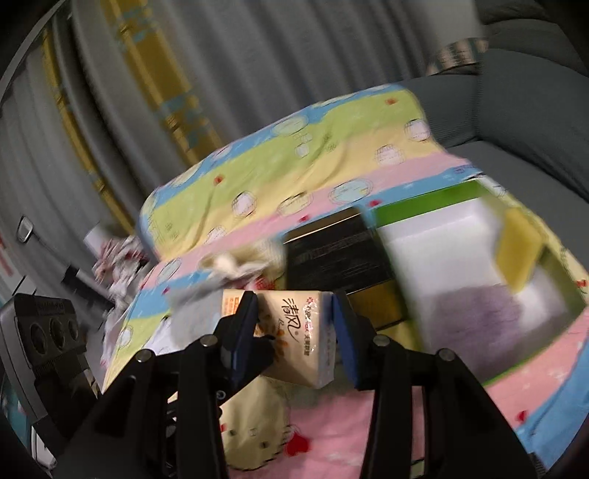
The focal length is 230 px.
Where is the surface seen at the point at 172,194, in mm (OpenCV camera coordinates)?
(-409, -156, 662)

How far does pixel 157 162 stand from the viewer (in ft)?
3.100

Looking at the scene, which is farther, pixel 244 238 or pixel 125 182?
pixel 125 182

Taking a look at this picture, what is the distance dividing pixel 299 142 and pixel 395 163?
0.270 meters

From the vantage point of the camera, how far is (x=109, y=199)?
3.080 ft

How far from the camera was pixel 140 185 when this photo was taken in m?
1.010

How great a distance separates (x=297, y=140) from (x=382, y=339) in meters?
0.611

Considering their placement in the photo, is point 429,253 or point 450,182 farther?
point 450,182

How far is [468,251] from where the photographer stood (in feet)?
0.864

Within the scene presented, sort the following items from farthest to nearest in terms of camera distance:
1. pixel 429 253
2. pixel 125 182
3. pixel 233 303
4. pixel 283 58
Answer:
pixel 125 182, pixel 283 58, pixel 429 253, pixel 233 303

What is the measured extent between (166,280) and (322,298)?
61.7 centimetres

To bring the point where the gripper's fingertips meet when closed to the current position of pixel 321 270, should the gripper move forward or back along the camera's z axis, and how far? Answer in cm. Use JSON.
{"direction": "forward", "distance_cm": 11.3}

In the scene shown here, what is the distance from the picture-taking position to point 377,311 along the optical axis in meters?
0.225

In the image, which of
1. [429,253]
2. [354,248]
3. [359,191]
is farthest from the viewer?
[359,191]

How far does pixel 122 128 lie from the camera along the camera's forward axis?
770 millimetres

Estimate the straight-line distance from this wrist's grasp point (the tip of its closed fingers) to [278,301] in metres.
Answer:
0.023

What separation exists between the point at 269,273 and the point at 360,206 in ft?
0.767

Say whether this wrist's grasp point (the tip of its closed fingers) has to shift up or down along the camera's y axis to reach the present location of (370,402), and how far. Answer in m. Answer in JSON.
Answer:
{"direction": "down", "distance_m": 0.133}

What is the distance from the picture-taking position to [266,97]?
0.861 metres

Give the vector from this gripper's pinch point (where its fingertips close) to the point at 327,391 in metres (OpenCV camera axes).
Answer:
(0.035, 0.134, 0.087)

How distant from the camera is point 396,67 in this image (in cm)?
83.0

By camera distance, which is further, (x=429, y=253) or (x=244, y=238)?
(x=244, y=238)

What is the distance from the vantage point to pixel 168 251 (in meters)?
0.691

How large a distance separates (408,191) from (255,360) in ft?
1.463

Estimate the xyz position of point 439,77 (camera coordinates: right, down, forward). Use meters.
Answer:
(0.540, -0.616, 0.548)

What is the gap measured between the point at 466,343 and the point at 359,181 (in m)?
0.440

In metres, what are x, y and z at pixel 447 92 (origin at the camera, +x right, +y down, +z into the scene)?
(0.510, -0.500, 0.506)
